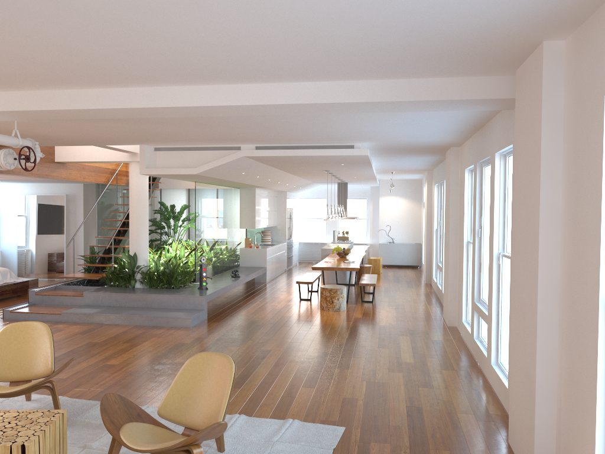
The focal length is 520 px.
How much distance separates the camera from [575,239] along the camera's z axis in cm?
297

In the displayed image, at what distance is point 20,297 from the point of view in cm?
1022

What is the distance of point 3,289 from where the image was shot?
32.5ft

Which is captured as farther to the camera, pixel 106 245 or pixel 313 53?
pixel 106 245

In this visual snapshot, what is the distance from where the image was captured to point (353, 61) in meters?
3.69

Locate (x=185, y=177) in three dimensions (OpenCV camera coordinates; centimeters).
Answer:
(-192, -81, 861)

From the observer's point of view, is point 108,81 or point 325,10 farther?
point 108,81

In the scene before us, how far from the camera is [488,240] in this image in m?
5.95

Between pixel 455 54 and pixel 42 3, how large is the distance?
2.48m

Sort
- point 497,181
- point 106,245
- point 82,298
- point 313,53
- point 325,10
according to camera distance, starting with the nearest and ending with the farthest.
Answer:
1. point 325,10
2. point 313,53
3. point 497,181
4. point 82,298
5. point 106,245

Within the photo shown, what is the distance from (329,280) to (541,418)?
934 cm

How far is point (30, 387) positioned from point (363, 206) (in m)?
14.1

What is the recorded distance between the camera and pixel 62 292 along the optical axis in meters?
8.90

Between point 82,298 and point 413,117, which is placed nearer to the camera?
point 413,117

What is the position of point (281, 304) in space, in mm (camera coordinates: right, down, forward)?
(-389, 1431, 9724)

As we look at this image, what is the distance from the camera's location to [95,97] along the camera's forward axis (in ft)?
15.1

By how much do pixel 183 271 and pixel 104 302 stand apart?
1.49 meters

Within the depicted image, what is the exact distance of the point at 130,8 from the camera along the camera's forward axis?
2737 millimetres

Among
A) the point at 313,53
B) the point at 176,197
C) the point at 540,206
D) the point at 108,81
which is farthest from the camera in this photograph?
the point at 176,197

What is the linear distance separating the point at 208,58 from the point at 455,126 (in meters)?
3.32

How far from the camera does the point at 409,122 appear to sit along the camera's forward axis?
18.5 ft

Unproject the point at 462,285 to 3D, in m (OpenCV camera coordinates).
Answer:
(2.25, 0.81, 7.34)

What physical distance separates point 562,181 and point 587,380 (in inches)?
46.3
